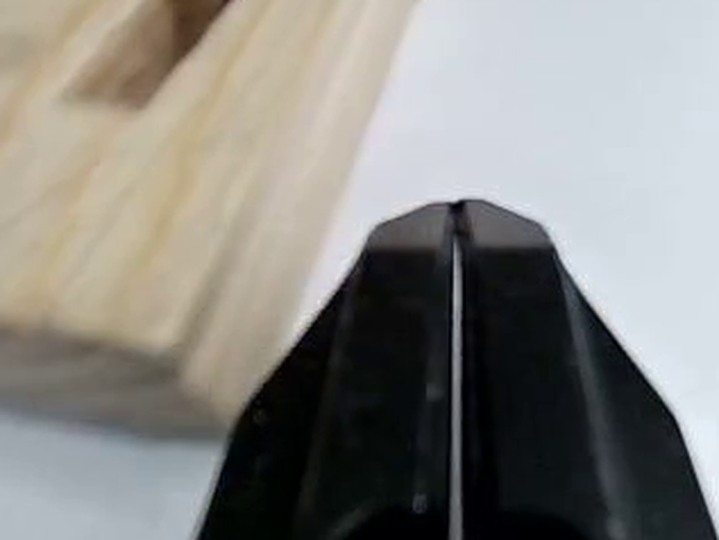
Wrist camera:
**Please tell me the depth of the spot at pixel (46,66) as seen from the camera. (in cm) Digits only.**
11.3

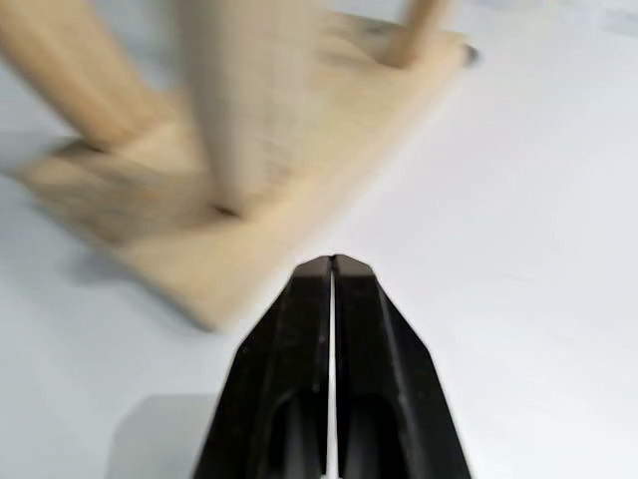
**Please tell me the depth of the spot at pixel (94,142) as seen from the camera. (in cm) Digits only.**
16.8

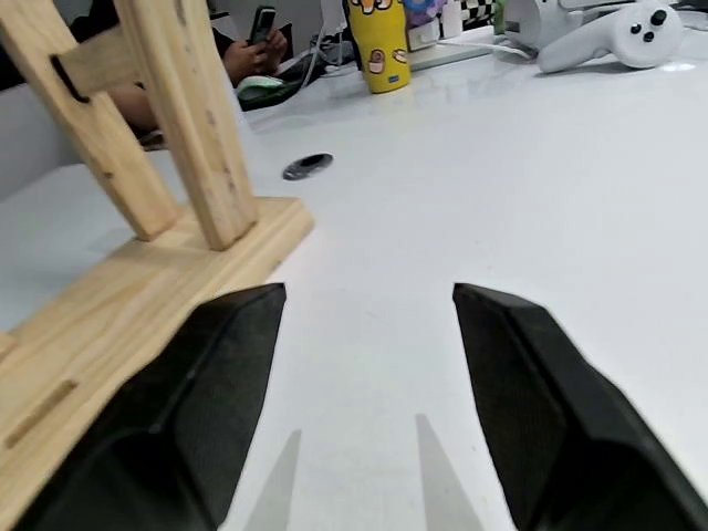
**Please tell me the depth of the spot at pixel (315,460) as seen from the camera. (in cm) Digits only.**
13.0

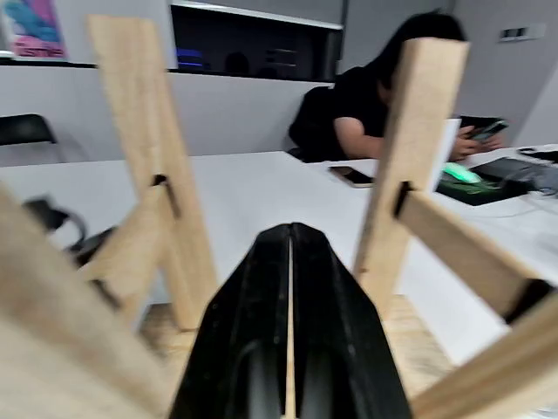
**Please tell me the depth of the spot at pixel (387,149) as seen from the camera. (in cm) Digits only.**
15.3

